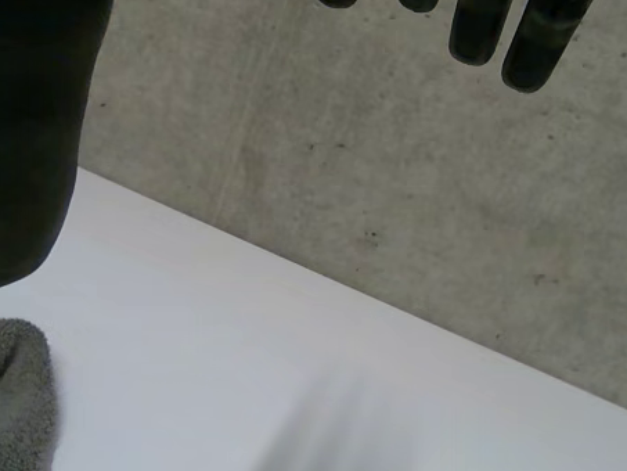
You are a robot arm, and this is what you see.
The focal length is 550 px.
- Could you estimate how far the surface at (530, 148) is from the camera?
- 0.610 m
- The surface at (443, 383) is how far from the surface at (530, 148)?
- 0.276 m
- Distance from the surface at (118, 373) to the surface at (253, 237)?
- 0.333 m
